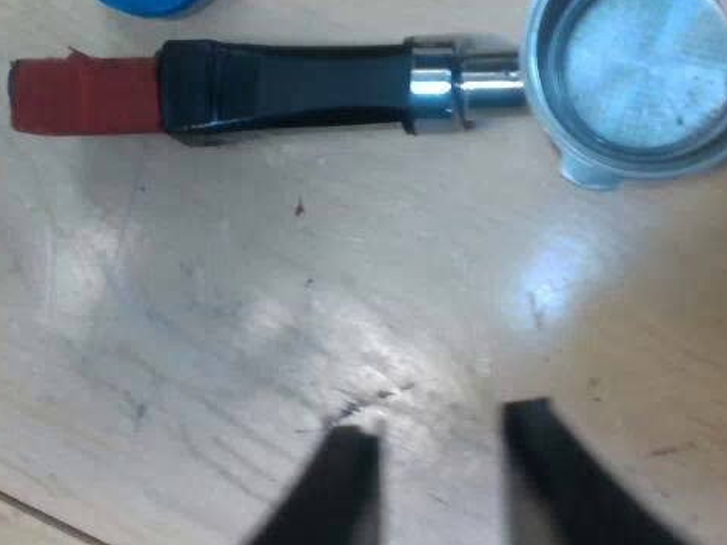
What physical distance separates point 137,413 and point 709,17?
200mm

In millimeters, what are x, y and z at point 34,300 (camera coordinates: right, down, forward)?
(-104, 9, 308)

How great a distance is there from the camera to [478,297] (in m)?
0.26

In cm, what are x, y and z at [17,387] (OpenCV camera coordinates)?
(-11.1, 3.7, 31.1)

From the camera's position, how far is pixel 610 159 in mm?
212

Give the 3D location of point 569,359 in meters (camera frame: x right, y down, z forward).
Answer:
(0.057, 0.024, 0.256)

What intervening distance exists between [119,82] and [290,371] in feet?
0.31

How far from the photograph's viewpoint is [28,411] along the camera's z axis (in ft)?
1.02

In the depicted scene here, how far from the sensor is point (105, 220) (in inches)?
11.75

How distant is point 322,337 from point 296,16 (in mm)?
94

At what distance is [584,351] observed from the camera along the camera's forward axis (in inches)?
10.03

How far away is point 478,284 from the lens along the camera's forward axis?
0.26 meters

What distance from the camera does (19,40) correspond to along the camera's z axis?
11.98 inches

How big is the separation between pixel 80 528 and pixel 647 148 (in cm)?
21.0

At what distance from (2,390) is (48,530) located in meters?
0.05

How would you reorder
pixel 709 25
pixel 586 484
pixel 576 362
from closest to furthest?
pixel 586 484, pixel 709 25, pixel 576 362

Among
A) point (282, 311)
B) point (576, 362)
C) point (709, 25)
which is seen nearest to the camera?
point (709, 25)

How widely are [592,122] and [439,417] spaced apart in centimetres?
9.6

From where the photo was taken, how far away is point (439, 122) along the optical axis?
24.5 cm

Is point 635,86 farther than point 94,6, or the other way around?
point 94,6

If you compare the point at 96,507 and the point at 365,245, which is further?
the point at 96,507

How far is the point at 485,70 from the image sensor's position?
0.24 meters

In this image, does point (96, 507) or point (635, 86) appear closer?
point (635, 86)
